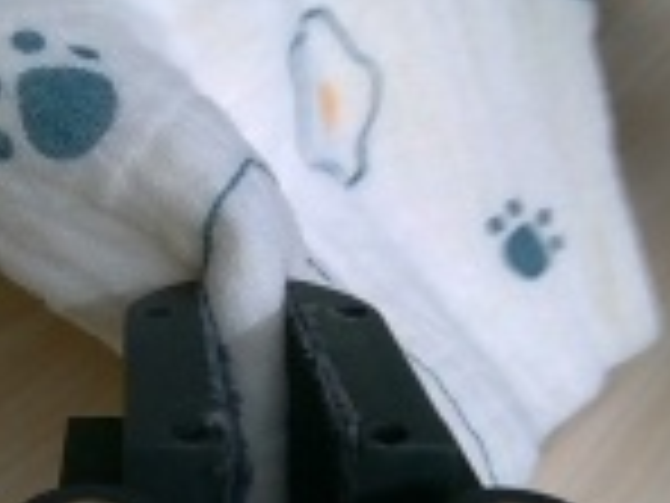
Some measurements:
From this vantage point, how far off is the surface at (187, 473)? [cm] 7.7 cm or so.
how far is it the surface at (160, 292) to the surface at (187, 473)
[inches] It comes to 1.0 in.
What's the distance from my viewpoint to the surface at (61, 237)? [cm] Somewhere near 9.7 cm.
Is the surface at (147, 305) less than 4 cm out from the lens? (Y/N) N
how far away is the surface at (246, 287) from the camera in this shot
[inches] 3.8 in, roughly.
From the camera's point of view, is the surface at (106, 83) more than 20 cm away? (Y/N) N
